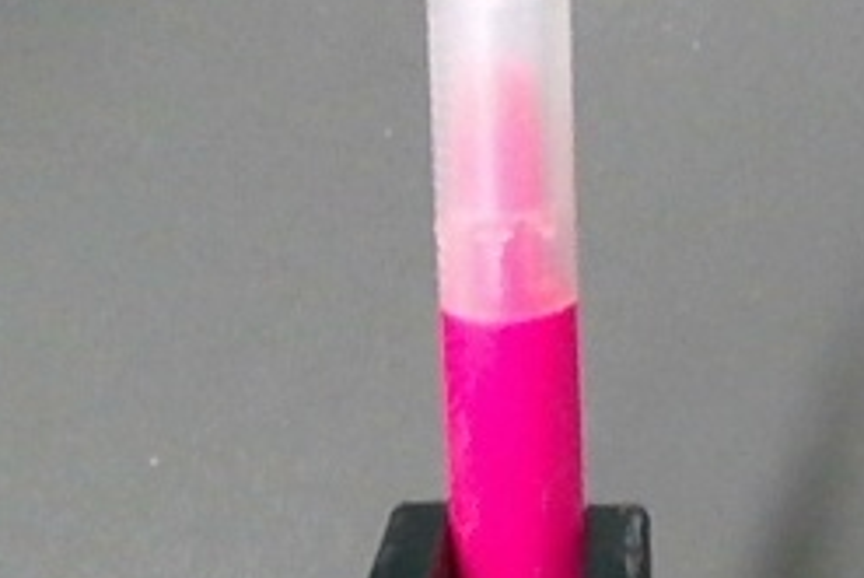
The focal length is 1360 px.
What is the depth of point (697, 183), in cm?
36.3
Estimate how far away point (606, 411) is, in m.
0.33
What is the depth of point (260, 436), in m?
0.33
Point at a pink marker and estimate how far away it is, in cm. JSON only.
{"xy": [501, 75], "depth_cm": 13.6}
